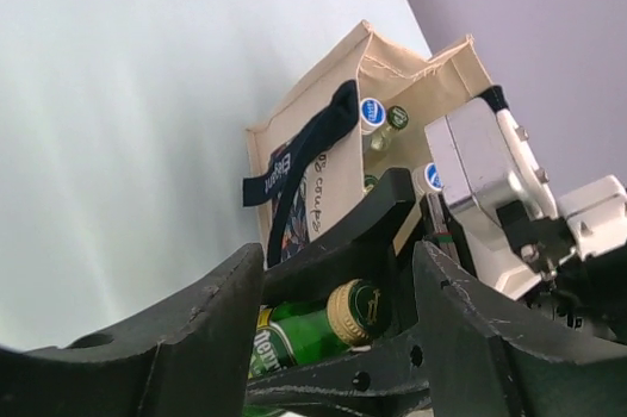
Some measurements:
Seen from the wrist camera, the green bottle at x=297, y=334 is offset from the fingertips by 2 centimeters left.
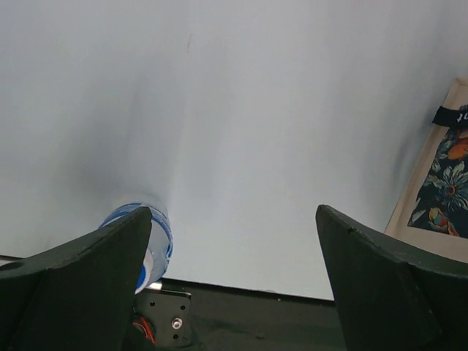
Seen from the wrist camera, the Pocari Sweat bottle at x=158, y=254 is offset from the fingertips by 6 centimeters left.
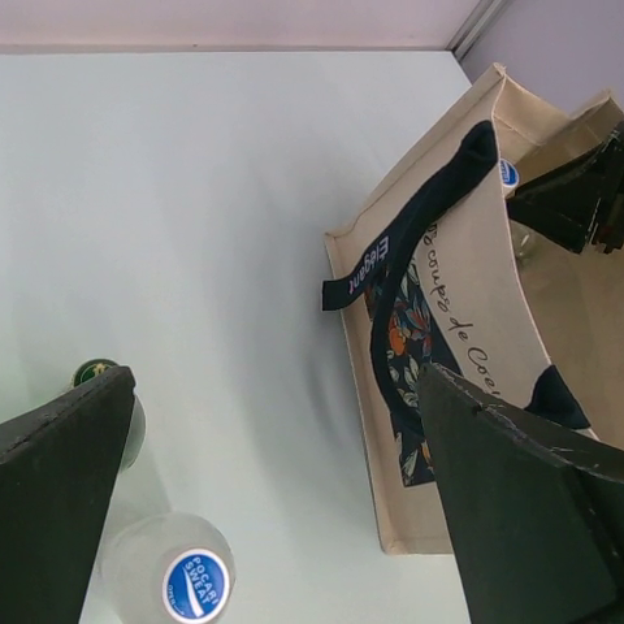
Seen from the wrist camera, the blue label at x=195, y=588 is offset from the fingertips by 3 centimeters left.
